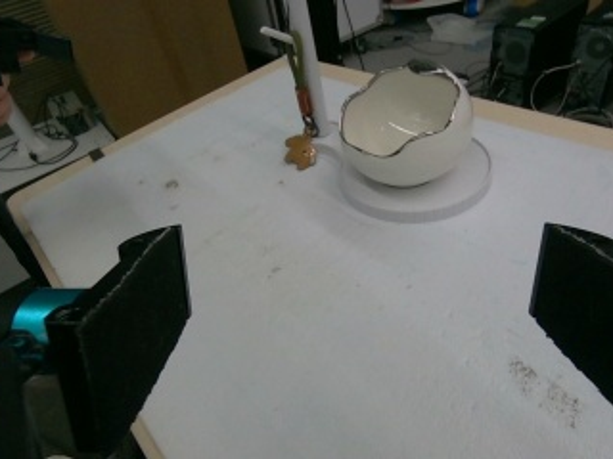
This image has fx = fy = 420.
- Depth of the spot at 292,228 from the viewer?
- 44.1 centimeters
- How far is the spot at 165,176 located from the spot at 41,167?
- 173.4 centimeters
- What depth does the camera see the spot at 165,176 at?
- 57.5 centimeters
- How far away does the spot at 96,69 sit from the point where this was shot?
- 178.8 centimeters
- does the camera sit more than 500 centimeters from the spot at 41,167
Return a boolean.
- false
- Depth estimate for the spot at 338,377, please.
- 30.5 centimeters
